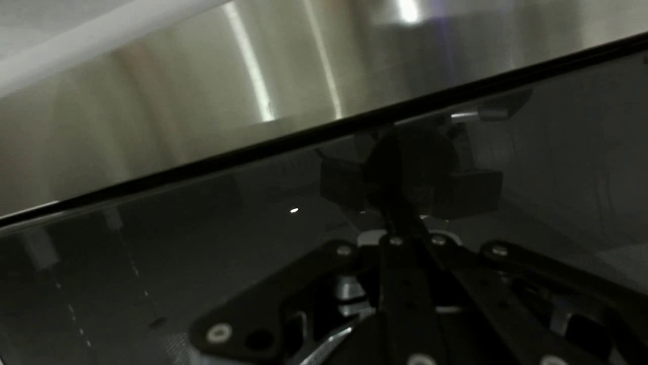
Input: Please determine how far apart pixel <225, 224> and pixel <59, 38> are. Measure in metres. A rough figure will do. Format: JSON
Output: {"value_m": 0.17}
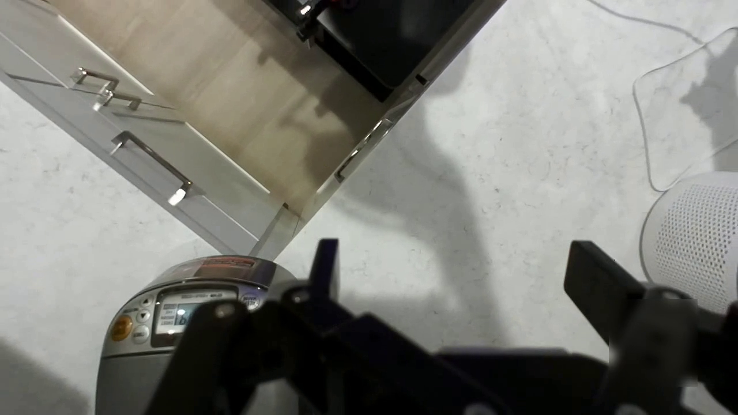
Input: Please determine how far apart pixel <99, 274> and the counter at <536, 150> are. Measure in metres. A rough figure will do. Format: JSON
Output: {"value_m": 0.66}
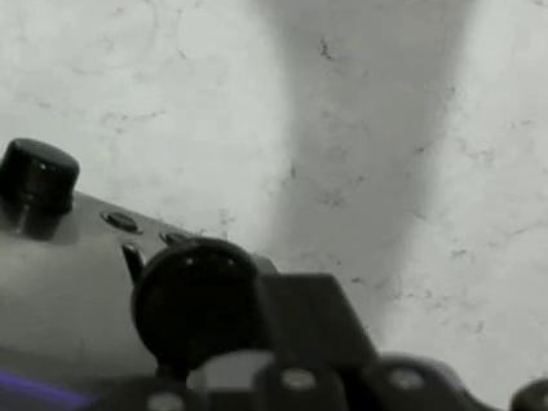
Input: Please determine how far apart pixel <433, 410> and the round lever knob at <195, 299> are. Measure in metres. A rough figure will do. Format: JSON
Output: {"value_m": 0.10}
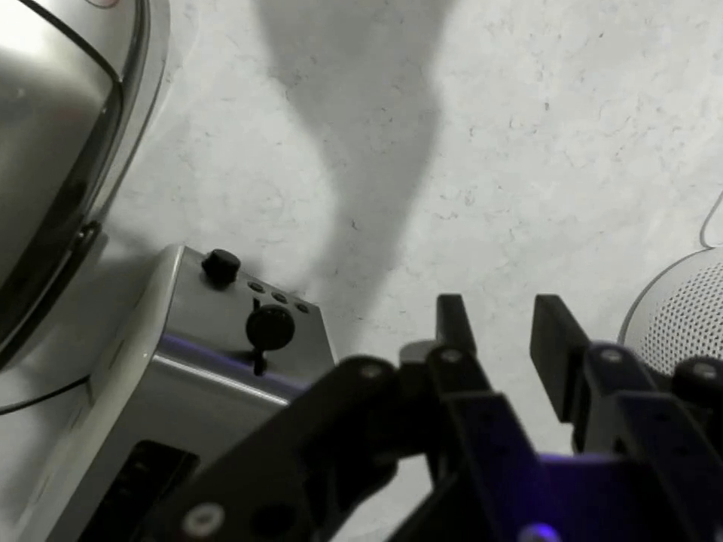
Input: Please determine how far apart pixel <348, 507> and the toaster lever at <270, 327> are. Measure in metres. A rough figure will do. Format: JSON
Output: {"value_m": 0.26}
